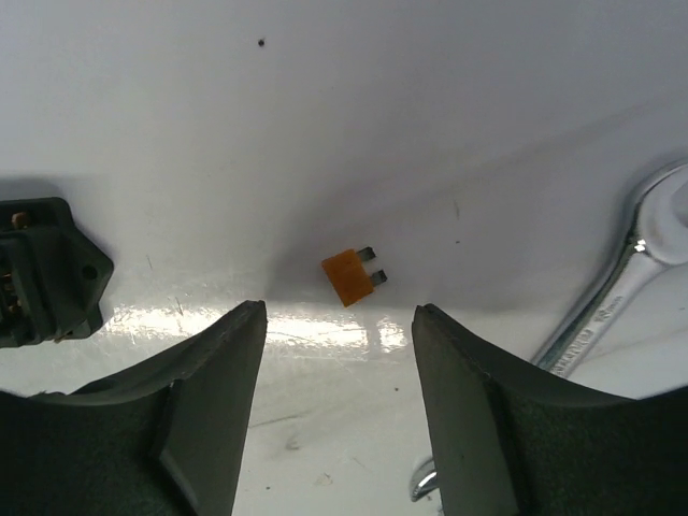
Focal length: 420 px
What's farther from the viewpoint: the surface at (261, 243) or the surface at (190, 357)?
surface at (261, 243)
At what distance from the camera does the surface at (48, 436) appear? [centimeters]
5
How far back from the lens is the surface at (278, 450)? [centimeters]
18
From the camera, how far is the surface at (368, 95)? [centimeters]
13
